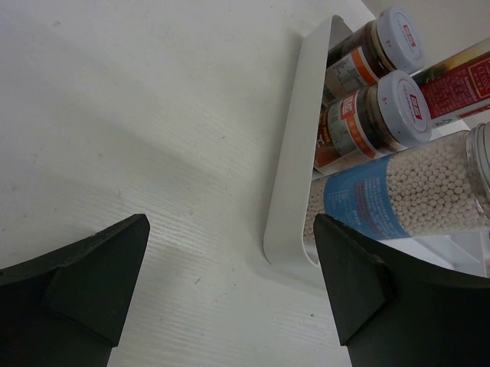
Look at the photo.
side offset from the jaws to the blue label (cm; use signs: + is right)	8
the blue label forward offset from fingertips along the approach axis (cm)	4
